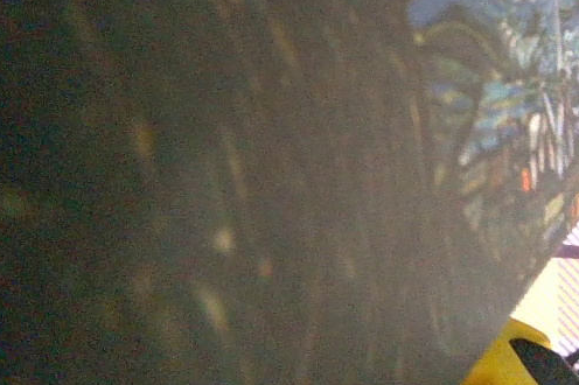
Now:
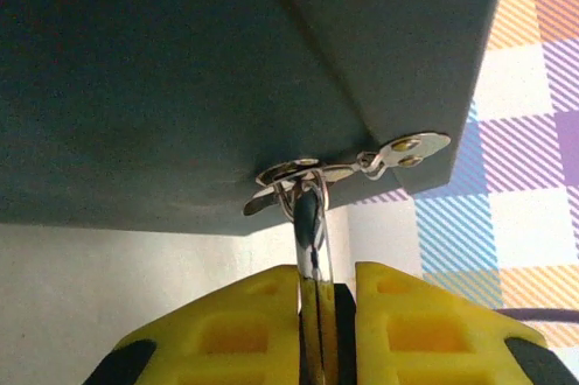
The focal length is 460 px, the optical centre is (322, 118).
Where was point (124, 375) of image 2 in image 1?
on the gripper
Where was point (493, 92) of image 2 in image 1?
hidden
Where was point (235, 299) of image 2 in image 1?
on the gripper
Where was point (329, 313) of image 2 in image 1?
moved
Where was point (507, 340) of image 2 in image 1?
on the gripper
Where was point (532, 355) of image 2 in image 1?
on the gripper
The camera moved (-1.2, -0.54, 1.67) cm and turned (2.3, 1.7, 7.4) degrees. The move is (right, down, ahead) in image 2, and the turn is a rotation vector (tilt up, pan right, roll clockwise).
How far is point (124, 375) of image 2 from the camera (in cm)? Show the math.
Match in image 1: it moves with the camera, so can't triangulate
Depth ≈ 5.5 cm
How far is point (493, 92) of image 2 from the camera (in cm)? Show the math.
Match in image 1: hidden, so can't triangulate
Depth ≈ 56.8 cm
